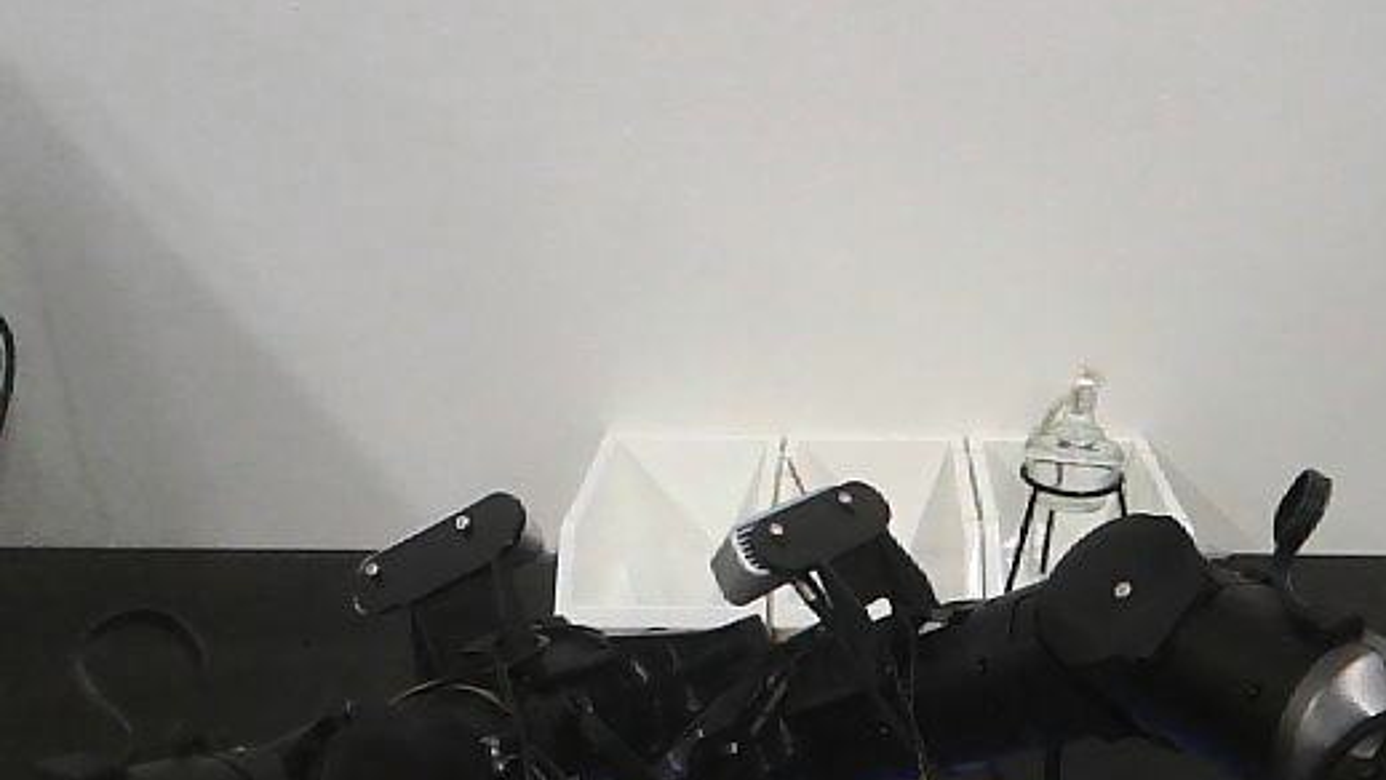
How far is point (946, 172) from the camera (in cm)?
104.7
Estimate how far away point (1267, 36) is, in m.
1.008
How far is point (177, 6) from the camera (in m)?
1.003
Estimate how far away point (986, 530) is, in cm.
97.4
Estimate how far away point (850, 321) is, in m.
1.100
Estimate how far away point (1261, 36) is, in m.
1.009
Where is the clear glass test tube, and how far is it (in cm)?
(268, 767), 34.7 cm
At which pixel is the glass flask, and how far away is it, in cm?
(1077, 455), 101.4 cm
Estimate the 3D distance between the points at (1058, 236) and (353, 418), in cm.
62.2
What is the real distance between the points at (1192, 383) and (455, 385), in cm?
62.8
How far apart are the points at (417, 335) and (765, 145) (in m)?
0.336
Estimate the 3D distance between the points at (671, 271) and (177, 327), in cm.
42.5
